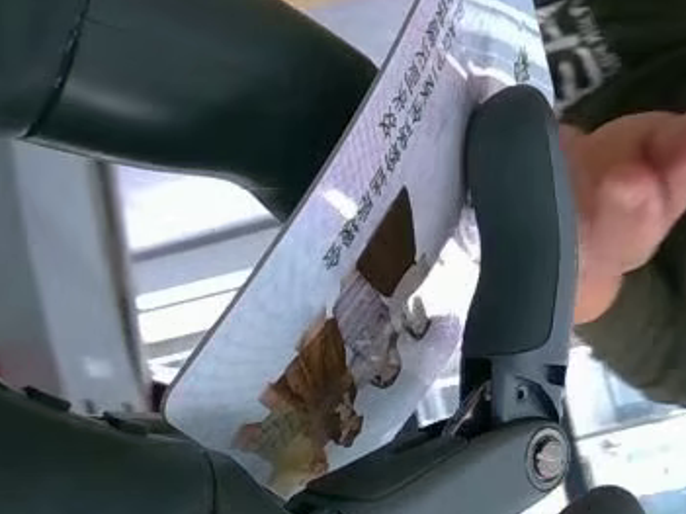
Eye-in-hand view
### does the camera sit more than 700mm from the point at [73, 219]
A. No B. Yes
B.

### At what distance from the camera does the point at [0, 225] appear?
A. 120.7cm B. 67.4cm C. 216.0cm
A.

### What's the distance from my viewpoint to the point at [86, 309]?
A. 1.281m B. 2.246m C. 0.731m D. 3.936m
A.

